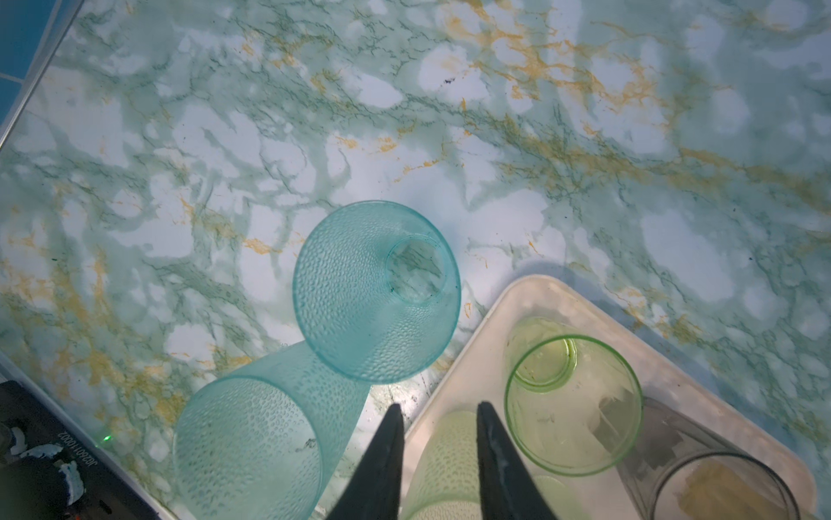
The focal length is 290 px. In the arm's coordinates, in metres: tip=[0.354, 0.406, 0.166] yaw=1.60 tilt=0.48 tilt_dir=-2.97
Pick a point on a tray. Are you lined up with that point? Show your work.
Tray: pixel (538, 295)
Spot straight below the gripper: (448, 317)
Offset right in the picture: about 0.072 m
Offset up in the picture: about 0.019 m
Picture right, in the arm's axes = (cos(yaw), sin(yaw)) = (cos(1.60), sin(1.60)) = (-0.029, 1.000)
Picture up, in the arm's axes = (-sin(yaw), cos(yaw)) = (-1.000, -0.029)
Move = offset right * picture right + offset up * picture up = 0.072 * (-0.029, 1.000) + 0.019 * (-1.000, -0.029) = (-0.021, 0.071) m
Goal = tip + move = (0.354, 0.406) + (-0.021, 0.071) = (0.333, 0.477) m
Length of the move = sqrt((-0.021)^2 + 0.071^2) = 0.074 m
Lined up (within 0.02 m)? 0.074 >= 0.02, so no
